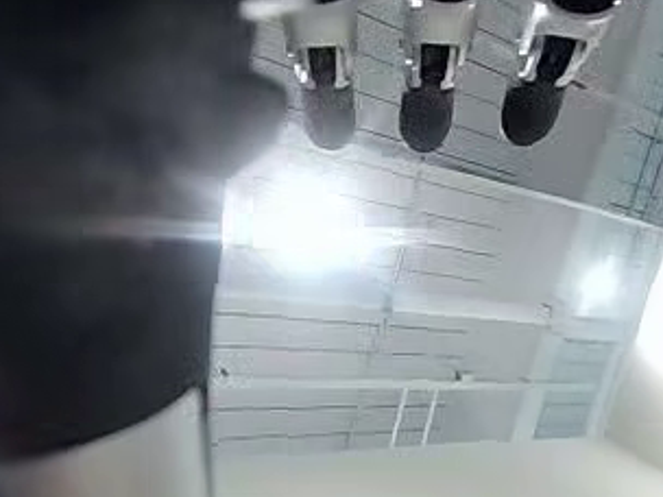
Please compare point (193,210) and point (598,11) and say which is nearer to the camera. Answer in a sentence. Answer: Comparing point (193,210) and point (598,11), the smaller distance from the camera belongs to point (193,210).
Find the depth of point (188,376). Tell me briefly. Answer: Point (188,376) is at a depth of 65 mm.
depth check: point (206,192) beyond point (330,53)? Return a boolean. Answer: False
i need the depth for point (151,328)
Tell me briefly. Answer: The distance between the lens and point (151,328) is 61 mm.
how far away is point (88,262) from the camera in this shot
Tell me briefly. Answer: Point (88,262) has a depth from the camera of 56 mm.
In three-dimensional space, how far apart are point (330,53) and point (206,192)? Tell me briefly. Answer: The distance separating point (330,53) and point (206,192) is roughly 111 mm.
